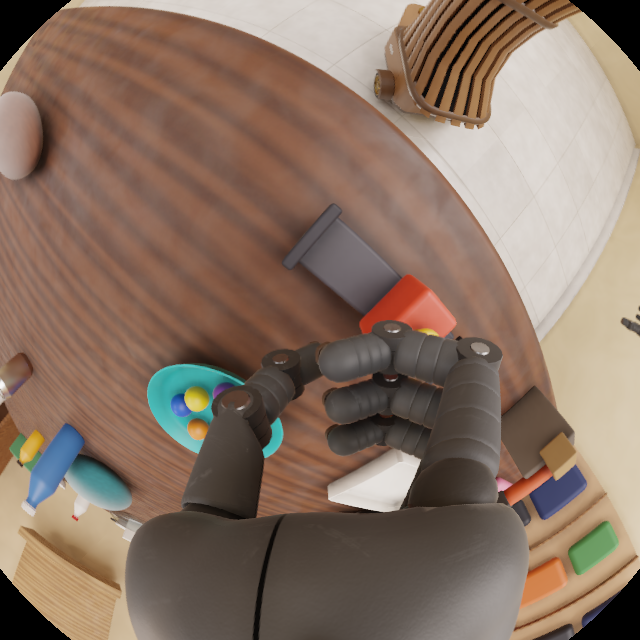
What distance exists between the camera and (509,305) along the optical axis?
19.7 cm

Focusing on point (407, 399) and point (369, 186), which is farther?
point (369, 186)

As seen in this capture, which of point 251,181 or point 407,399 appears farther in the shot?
point 251,181

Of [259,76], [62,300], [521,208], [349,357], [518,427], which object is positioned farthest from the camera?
[521,208]

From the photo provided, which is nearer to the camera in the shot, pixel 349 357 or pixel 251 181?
pixel 349 357

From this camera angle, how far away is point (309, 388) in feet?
0.76

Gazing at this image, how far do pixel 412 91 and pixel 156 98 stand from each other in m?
0.80

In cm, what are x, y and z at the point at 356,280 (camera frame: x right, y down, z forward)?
(2.5, -2.7, 16.3)

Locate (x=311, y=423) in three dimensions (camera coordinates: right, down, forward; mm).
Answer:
(-9, 115, 254)

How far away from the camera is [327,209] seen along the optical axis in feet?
0.42

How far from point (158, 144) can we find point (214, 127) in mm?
51

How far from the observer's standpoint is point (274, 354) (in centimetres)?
12.0

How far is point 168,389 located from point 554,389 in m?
1.69

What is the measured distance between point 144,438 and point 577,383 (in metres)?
1.79

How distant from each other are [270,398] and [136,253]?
0.601ft

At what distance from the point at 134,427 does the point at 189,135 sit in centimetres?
38.1

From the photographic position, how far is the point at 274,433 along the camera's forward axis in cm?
23.3

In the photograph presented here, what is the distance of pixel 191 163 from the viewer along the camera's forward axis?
0.461ft

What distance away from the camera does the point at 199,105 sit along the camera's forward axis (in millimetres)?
119

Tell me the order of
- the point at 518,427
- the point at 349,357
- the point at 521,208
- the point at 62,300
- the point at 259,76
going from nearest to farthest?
1. the point at 349,357
2. the point at 259,76
3. the point at 62,300
4. the point at 518,427
5. the point at 521,208

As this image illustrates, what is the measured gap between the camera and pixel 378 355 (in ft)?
0.27

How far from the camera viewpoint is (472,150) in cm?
78.3

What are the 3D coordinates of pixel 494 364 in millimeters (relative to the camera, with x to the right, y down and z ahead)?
(54, 14, 62)
